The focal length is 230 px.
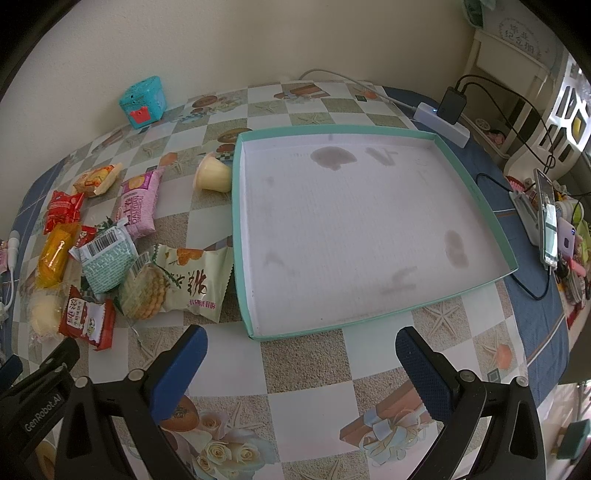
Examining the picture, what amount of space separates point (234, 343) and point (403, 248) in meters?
0.17

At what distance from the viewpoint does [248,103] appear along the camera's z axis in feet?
1.07

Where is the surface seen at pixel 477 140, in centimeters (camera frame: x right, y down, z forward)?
(38.9, -26.1, 33.1)

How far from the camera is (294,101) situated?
0.33 m

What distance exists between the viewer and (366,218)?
0.22 meters

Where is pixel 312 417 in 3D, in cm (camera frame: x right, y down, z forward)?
(1.0, 11.9, 14.1)

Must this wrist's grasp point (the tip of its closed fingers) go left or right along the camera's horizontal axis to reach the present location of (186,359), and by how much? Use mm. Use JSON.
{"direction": "left", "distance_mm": 49}

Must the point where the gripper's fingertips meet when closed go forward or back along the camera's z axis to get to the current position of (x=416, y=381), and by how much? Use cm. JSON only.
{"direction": "back", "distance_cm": 5.1}

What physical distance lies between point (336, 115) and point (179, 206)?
0.27 meters

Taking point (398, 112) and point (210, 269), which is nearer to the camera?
point (210, 269)

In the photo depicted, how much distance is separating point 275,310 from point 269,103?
346 millimetres

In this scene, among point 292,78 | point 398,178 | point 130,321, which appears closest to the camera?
point 130,321

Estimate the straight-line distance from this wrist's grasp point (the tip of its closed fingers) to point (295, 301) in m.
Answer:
0.05

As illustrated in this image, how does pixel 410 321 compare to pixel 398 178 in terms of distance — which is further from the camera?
pixel 398 178

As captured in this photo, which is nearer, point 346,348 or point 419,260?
point 346,348

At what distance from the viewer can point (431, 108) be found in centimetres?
31.0

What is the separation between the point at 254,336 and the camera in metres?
0.14

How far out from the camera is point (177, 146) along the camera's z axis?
274mm

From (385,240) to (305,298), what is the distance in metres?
0.10

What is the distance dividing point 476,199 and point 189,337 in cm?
32.9

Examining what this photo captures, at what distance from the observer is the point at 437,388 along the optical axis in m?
0.06

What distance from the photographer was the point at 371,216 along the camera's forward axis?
219 millimetres

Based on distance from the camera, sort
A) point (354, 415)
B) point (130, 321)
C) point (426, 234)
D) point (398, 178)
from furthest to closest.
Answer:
point (398, 178) > point (426, 234) > point (130, 321) > point (354, 415)

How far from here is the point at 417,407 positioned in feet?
0.46

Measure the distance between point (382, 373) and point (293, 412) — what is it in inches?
3.01

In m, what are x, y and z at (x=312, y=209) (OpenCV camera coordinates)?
(0.013, -0.050, 0.220)

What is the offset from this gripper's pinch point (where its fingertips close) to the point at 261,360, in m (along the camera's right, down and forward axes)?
(-0.030, 0.041, 0.032)
